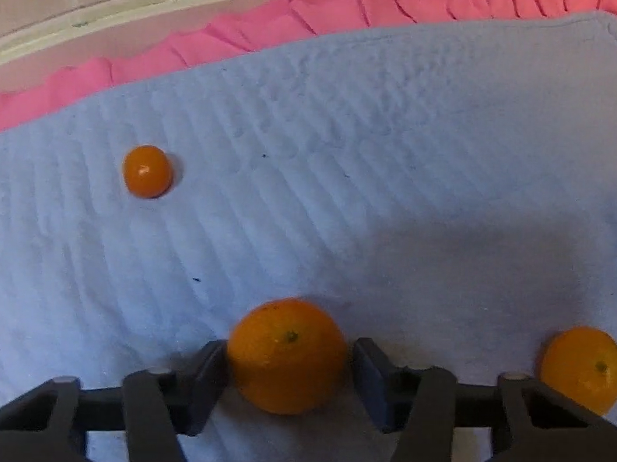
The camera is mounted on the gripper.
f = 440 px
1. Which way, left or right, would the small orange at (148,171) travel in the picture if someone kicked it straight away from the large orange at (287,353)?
Left.
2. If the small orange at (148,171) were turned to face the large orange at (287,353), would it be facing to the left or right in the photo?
Right.
